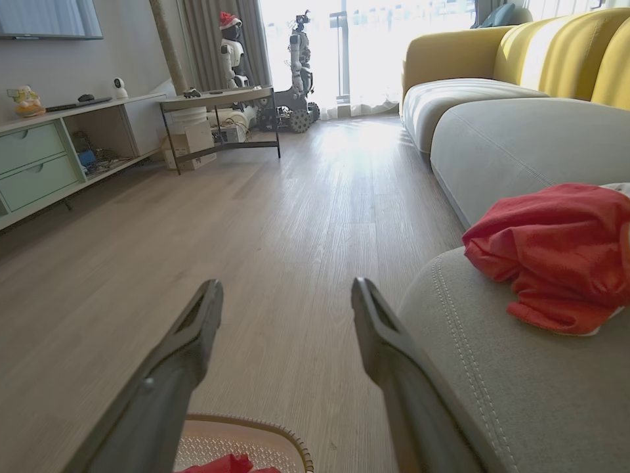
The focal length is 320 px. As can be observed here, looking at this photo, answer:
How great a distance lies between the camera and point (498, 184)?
81.2 cm

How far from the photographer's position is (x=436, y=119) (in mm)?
1627

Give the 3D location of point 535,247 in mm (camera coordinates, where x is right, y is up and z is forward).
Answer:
(183, -9, 289)

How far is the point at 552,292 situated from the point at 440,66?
2634 mm

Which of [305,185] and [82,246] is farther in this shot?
[305,185]

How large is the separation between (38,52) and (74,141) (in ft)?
1.687

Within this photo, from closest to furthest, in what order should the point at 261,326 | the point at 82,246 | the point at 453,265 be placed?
the point at 453,265 < the point at 261,326 < the point at 82,246

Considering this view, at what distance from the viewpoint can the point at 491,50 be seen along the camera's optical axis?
2326mm

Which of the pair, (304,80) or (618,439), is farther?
(304,80)

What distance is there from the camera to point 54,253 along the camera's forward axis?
4.303 ft

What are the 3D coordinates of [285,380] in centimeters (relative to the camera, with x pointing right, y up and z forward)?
(-6.3, -30.4, 68.6)

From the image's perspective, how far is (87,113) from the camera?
6.312 feet

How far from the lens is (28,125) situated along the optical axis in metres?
1.283

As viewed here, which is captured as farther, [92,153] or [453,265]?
[92,153]

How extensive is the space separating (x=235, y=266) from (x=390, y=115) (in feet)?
9.572

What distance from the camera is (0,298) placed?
1038 mm

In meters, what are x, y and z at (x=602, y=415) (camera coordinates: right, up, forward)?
(0.189, -0.118, 0.226)

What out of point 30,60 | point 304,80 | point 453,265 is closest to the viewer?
point 453,265

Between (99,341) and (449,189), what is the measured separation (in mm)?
1276

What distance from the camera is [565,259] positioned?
0.271 meters

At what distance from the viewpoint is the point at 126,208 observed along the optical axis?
1.731 meters

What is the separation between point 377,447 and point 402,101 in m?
2.675

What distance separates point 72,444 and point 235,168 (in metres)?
1.875
